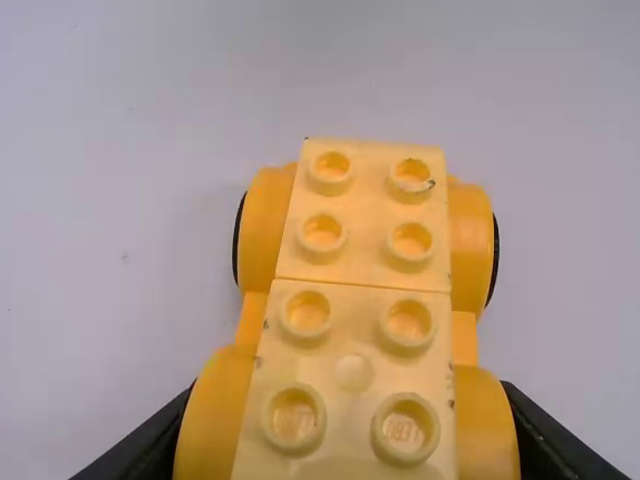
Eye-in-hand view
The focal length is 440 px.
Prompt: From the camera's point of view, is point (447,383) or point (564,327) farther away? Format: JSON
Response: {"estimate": "point (564,327)"}

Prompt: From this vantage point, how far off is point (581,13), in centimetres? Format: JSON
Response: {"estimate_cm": 19.9}

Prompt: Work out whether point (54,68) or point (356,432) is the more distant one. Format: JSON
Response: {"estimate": "point (54,68)"}

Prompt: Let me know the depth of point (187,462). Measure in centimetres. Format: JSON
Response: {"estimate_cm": 6.3}

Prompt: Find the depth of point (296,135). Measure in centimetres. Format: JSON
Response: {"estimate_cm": 15.3}

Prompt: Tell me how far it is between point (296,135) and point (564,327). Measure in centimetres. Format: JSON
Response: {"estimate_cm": 10.4}

